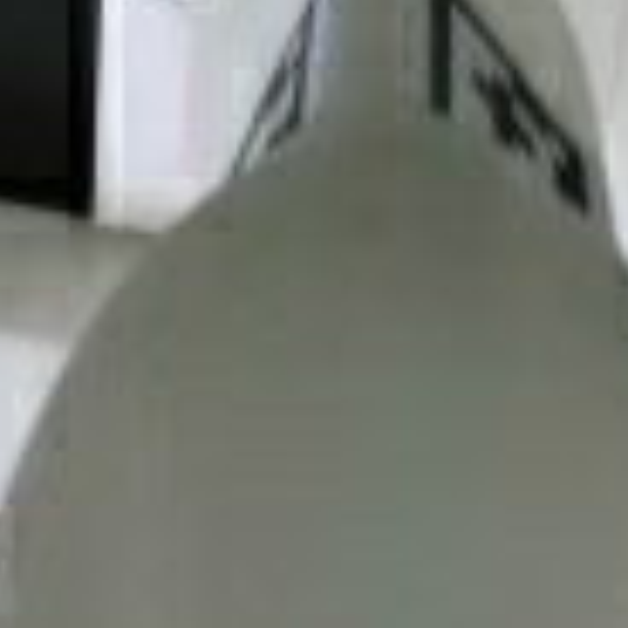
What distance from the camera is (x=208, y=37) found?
0.136 meters

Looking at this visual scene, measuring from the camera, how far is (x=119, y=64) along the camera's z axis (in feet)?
0.625

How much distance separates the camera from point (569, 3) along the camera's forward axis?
0.137m

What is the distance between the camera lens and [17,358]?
0.179m

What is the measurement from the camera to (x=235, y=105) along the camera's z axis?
0.136 meters
